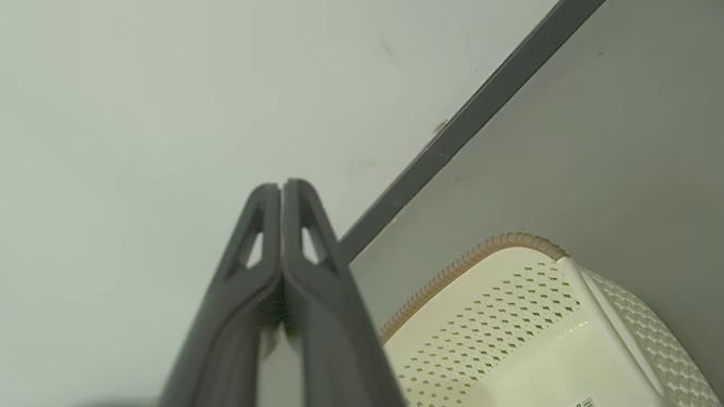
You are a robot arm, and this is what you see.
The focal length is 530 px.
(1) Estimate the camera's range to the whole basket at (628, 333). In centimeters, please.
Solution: 37.2
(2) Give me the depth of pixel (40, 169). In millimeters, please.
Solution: 574
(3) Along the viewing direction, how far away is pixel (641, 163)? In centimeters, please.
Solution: 50.9
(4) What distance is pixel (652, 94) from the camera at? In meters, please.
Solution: 0.515
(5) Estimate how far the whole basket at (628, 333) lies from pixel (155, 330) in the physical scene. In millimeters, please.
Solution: 717
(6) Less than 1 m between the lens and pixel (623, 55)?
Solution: yes
